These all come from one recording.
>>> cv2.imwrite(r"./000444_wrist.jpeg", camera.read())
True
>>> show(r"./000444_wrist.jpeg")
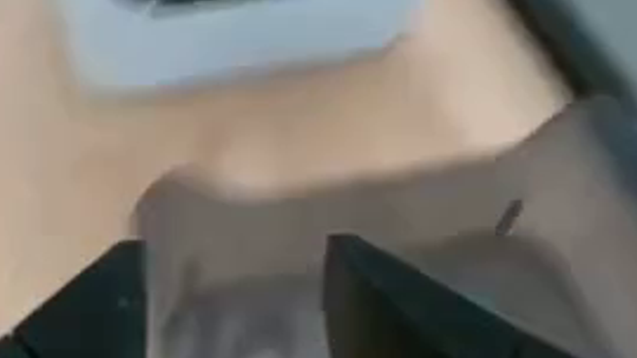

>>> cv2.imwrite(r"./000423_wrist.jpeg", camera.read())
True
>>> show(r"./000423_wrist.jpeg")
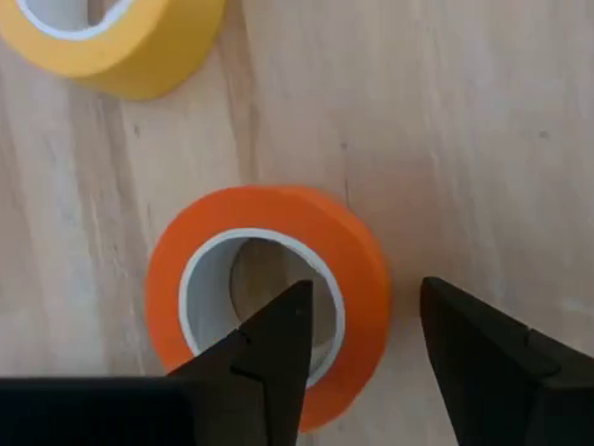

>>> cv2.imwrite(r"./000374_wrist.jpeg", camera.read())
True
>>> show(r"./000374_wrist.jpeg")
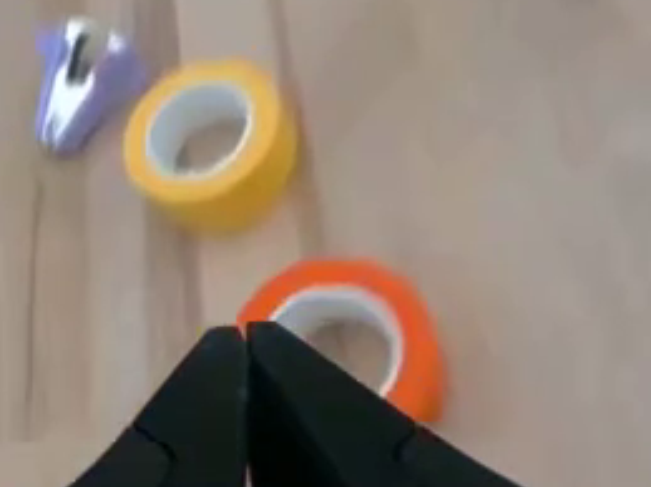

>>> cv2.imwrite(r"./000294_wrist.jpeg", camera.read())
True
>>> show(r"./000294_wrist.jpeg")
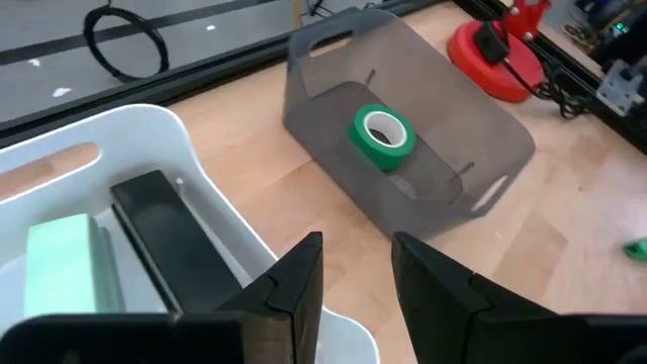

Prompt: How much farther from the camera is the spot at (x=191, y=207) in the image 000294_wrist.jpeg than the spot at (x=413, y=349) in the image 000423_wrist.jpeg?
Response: 12.0 cm

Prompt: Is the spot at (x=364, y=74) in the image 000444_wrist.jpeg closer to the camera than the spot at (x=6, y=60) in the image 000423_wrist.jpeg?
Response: no

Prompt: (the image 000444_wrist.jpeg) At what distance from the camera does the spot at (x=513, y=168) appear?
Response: ~31.8 cm

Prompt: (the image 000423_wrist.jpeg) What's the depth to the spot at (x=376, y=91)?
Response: ~10.8 cm

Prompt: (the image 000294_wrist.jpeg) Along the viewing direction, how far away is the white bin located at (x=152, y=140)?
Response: ~19.5 cm

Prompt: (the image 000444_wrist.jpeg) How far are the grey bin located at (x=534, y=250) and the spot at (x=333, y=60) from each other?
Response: ~13.3 cm

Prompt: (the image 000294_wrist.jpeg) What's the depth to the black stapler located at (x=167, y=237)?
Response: ~17.9 cm

